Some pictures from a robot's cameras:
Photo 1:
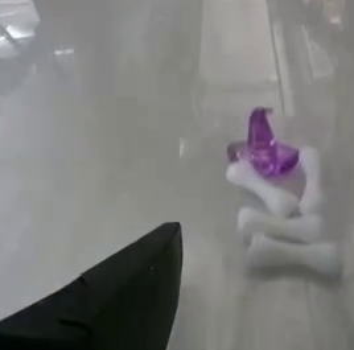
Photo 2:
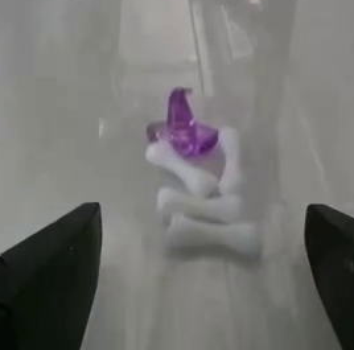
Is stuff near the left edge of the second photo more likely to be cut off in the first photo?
no

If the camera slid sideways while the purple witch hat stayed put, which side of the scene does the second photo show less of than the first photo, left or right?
left

